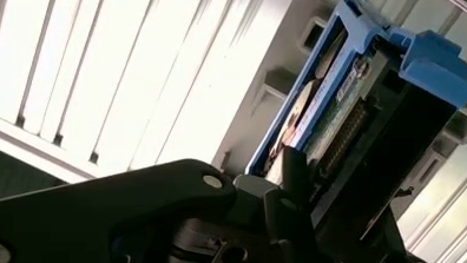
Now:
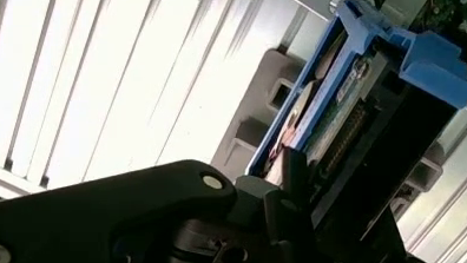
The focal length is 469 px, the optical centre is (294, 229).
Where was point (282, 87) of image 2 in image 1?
[315, 27]
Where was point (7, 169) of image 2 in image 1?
[19, 125]
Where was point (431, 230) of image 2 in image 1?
[463, 192]
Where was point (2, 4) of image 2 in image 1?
out of view
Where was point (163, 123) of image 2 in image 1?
[185, 73]
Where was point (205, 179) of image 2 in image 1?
on the gripper
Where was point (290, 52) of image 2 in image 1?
out of view
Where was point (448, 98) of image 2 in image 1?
on the gripper
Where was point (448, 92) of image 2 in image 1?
on the gripper
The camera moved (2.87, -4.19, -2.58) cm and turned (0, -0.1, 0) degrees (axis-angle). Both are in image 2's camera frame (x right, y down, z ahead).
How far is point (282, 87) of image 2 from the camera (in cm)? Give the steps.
In image 1: (315, 27)
Lens distortion: small
With the camera's turn undone = (315, 27) rotated by (0, 0.1, 0) degrees = (316, 27)
Shift in y = 27 − 87 = -60 px
Pixels from centre = 27 − 229 = -202 px
Depth = (focal length × move down − pixels from centre × move ahead) ÷ shift = (469 × (-4.19) − (-202) × (-2.58)) ÷ (-60) = (-1965.11 − 521.16) ÷ (-60) = -2486.27 ÷ (-60) = 41.4 cm
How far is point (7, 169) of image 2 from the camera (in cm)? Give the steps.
In image 1: (19, 125)
Lens distortion: small
With the camera's turn undone = (19, 125) rotated by (0, 0.1, 0) degrees = (20, 125)
Shift in y = 125 − 169 = -44 px
Pixels from centre = 125 − 229 = -104 px
Depth = (focal length × move down − pixels from centre × move ahead) ÷ shift = (469 × (-4.19) − (-104) × (-2.58)) ÷ (-44) = (-1965.11 − 268.32) ÷ (-44) = -2233.43 ÷ (-44) = 50.8 cm
